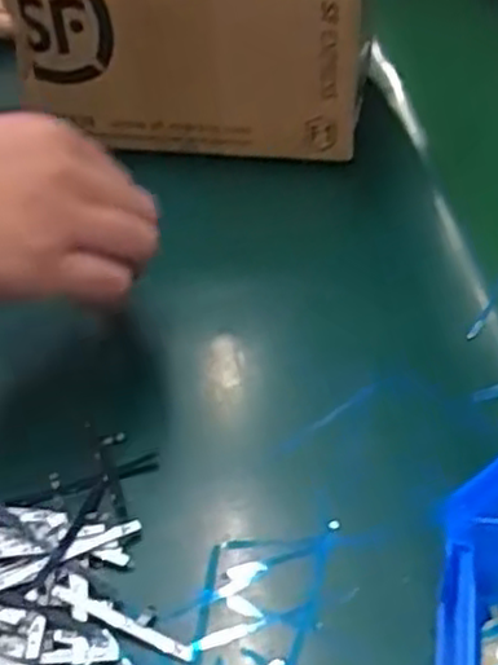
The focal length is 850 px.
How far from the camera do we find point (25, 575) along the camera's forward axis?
0.937 feet

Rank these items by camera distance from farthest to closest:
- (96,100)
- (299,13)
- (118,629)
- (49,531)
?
(96,100), (299,13), (49,531), (118,629)

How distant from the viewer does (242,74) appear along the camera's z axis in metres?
0.50

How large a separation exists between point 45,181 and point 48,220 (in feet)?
0.05

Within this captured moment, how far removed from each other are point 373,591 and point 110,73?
348 millimetres

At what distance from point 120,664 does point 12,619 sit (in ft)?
0.12

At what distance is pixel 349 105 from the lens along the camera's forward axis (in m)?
0.49

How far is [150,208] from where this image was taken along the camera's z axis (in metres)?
0.35

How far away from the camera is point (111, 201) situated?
13.28 inches

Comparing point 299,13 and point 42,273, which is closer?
point 42,273

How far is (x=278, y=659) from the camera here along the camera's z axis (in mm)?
261

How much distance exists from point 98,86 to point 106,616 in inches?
13.27

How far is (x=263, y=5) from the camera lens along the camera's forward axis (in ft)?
1.54

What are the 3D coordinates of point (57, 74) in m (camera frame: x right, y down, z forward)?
(-0.109, -0.148, 0.512)

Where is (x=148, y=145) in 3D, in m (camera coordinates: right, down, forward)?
(-0.059, -0.111, 0.525)

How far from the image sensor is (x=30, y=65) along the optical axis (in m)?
0.51

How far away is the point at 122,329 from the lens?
388mm

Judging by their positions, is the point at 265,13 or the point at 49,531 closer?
the point at 49,531

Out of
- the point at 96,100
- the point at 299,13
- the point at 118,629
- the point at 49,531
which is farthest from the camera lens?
the point at 96,100

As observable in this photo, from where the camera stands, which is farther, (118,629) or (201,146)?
(201,146)

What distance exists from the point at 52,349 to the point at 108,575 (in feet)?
0.43

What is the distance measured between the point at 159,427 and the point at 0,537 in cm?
7.3

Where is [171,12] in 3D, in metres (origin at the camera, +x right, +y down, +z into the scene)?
(-0.041, -0.173, 0.477)
